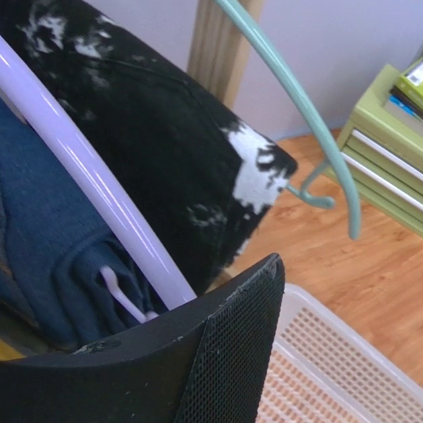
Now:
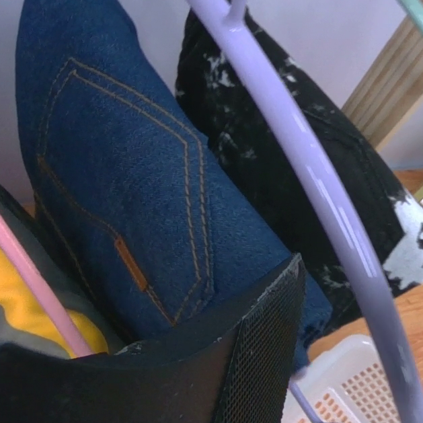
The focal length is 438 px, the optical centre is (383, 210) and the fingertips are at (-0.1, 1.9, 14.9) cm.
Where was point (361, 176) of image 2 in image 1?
[191, 114]
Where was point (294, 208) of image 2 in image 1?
[143, 157]
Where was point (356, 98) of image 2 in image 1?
[196, 48]
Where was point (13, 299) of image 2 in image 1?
out of view
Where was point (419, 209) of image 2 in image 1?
[256, 137]
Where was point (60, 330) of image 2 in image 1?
out of view
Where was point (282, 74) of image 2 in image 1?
[93, 31]
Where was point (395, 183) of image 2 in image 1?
[229, 116]
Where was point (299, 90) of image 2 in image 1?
[115, 45]
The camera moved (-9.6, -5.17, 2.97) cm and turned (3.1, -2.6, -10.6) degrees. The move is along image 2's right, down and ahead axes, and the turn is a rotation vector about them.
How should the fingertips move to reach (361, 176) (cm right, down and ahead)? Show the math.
Same point in image 1: (191, 114)
Lens distortion: small
Corrected for the turn = (191, 114) rotated by (-3.1, 2.6, 10.6) degrees = (234, 109)
Shift in x = 234 - 361 = -127 px
Pixels from centre = 234 - 383 = -149 px
Depth = (focal length · move right - pixels from centre · move ahead) / shift = (438 · (-9.6) - (-149) · 2.97) / (-127) = (-4204.8 - (-442.53)) / (-127) = -3762.27 / (-127) = 29.6 cm
Right of the camera = (x - centre x) · depth / focal length = (361 - 383) · 29.6 / 438 = -1.5 cm
Down from the camera = (y - centre y) · depth / focal length = (176 - 210) · 29.6 / 438 = -2.3 cm
Offset = (right, down, depth) - fingertips = (-1.5, -2.3, 29.6) - (-0.1, 1.9, 14.9) = (-1.4, -4.2, 14.7) cm
Would closing now pinch that exact spot? no
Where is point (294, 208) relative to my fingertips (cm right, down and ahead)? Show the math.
Same point in image 1: (143, 157)
Lens distortion: small
Corrected for the turn = (143, 157) rotated by (-3.1, 2.6, 10.6) degrees = (181, 142)
Shift in x = 181 - 294 = -113 px
Pixels from centre = 181 - 383 = -202 px
Depth = (focal length · move right - pixels from centre · move ahead) / shift = (438 · (-9.6) - (-202) · 2.97) / (-113) = (-4204.8 - (-599.94)) / (-113) = -3604.86 / (-113) = 31.9 cm
Right of the camera = (x - centre x) · depth / focal length = (294 - 383) · 31.9 / 438 = -6.5 cm
Down from the camera = (y - centre y) · depth / focal length = (208 - 210) · 31.9 / 438 = -0.1 cm
Offset = (right, down, depth) - fingertips = (-6.5, -0.1, 31.9) - (-0.1, 1.9, 14.9) = (-6.4, -2.0, 17.0) cm
Would closing now pinch that exact spot? no
